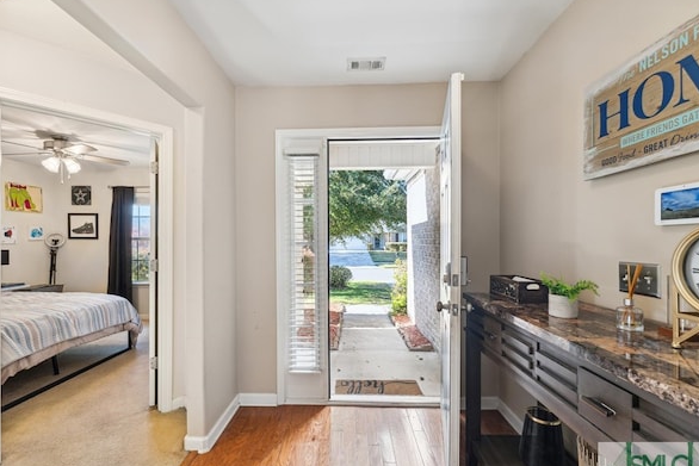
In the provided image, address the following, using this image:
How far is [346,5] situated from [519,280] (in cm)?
167

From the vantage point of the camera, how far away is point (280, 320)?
8.29 ft

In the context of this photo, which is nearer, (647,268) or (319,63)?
(647,268)

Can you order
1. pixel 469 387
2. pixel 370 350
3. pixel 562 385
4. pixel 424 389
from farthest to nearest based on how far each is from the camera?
pixel 370 350, pixel 424 389, pixel 469 387, pixel 562 385

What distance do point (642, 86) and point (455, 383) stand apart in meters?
1.44

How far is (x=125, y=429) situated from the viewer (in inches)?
86.1

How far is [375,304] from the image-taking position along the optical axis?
575 cm

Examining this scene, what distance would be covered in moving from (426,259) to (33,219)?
5948mm

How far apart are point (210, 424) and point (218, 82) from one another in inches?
90.8

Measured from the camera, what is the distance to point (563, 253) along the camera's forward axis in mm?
1770

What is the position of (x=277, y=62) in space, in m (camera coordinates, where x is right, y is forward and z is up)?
(-0.50, 2.23, 1.18)

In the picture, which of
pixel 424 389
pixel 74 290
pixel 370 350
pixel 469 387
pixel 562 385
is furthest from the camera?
pixel 74 290

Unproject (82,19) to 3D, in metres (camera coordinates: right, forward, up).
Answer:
(-0.99, 1.17, 0.79)

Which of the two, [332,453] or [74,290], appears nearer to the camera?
[332,453]

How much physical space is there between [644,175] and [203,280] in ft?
7.29

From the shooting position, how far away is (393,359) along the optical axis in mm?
3610

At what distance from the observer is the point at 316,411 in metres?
2.43

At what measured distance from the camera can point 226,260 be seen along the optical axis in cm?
234

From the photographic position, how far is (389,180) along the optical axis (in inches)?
227

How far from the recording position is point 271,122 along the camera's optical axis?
255cm

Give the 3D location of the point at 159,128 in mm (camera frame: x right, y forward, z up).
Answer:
(-1448, 2409, 796)

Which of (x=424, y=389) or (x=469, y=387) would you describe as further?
(x=424, y=389)

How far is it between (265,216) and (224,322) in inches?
33.8
